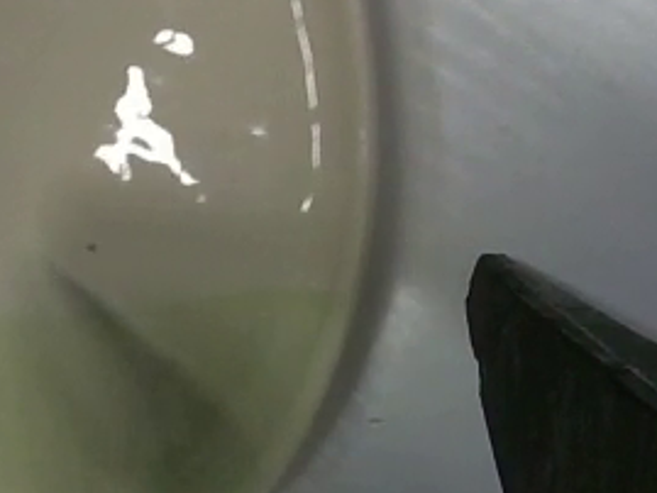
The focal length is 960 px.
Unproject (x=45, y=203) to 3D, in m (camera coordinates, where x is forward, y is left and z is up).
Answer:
(0.174, 0.053, 0.008)

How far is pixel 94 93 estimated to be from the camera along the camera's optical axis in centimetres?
16.8

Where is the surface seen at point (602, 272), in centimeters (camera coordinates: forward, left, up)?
(14.7, -4.0, -0.3)

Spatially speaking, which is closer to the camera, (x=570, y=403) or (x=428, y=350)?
(x=570, y=403)

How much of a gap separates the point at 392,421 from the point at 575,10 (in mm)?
70

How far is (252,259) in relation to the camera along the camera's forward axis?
16.3 centimetres

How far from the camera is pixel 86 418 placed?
17.7 cm

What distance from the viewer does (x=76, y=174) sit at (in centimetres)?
17.1

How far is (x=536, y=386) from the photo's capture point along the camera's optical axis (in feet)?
0.404

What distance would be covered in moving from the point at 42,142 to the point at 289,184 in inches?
1.93

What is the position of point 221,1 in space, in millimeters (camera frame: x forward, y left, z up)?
(158, 18, 41)

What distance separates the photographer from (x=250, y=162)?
0.161 m

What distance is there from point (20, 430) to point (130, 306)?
3.6 cm

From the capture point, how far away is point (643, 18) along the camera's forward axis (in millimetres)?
139

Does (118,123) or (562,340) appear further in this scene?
(118,123)

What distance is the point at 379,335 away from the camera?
0.521 ft

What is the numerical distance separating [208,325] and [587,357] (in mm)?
77

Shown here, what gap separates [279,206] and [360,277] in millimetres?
18

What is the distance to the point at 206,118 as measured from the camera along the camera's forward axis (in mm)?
162

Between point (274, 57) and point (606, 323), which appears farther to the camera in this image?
point (274, 57)
